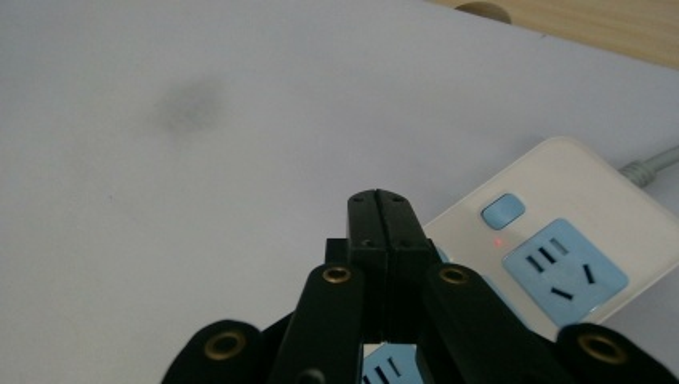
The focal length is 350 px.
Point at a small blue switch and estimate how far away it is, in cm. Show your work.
Pixel: (505, 208)
Opposite edges: (486, 223), (518, 200)
Size in the image = sqrt((518 - 486)^2 + (223 - 200)^2) = 39 px
Physical size ≈ 1.8 cm
Distance = focal length * physical size / size in the image = 350 * 1.8 / 39 = 16.2 cm
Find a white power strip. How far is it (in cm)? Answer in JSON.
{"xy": [564, 236], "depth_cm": 14.5}
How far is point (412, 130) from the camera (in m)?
0.212
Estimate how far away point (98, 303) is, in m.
0.213
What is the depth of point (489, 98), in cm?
21.0
